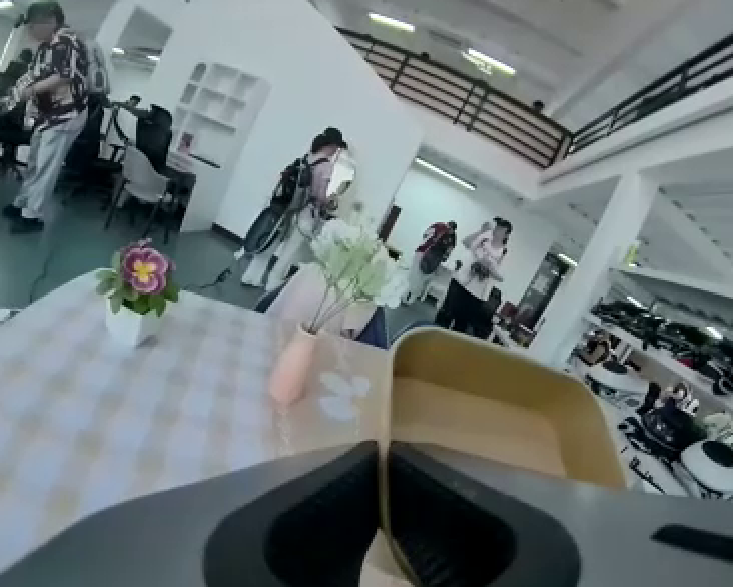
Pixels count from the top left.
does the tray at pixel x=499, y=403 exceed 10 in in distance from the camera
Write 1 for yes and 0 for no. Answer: 0
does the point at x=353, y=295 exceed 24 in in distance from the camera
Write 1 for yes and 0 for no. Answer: 0
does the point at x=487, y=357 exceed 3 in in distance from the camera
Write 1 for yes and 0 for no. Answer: 1
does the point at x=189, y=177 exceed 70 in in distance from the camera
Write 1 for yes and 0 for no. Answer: 1
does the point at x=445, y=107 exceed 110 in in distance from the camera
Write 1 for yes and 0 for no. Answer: 1
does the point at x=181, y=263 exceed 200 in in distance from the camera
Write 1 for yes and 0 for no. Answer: 0
